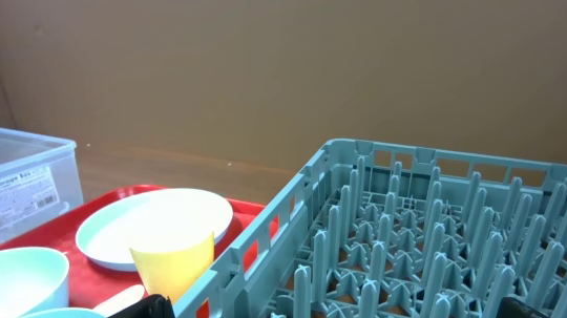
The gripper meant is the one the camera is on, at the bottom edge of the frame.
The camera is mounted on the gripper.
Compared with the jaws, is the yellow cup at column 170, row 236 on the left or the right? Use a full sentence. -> The yellow cup at column 170, row 236 is positioned to the gripper's left.
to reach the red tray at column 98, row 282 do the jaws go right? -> Nope.
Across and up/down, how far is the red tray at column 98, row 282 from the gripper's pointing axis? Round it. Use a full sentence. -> To line the gripper up with the red tray at column 98, row 282 in its own frame, it should move 0.25 meters left and 0.17 meters down.
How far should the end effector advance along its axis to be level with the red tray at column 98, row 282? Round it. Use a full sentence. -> The approach-axis offset between the TCP and the red tray at column 98, row 282 is 0.21 meters.
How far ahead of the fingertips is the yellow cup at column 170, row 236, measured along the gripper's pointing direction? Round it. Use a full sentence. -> Moving straight along its axis, the tool tip reaches the level of the yellow cup at column 170, row 236 after 0.19 meters.
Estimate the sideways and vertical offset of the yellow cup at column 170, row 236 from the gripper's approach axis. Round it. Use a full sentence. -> The sideways and vertical offset from the gripper's axis to the yellow cup at column 170, row 236 is 0.15 meters left and 0.10 meters down.
